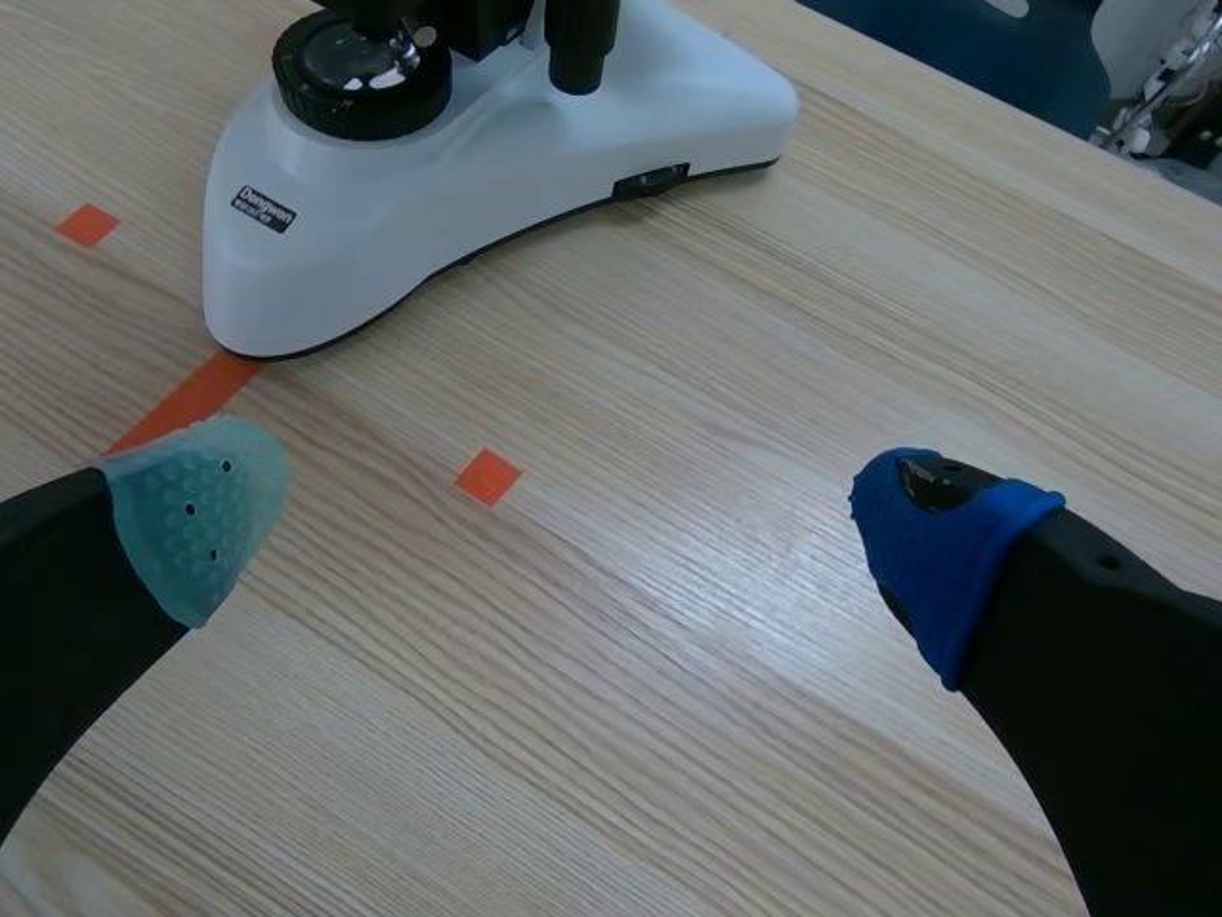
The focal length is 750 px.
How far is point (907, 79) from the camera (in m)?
0.456
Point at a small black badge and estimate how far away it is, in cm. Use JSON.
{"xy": [270, 209], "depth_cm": 27.2}
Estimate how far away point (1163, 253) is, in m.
0.416
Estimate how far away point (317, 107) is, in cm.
26.3
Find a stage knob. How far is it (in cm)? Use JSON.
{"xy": [583, 39], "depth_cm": 26.8}
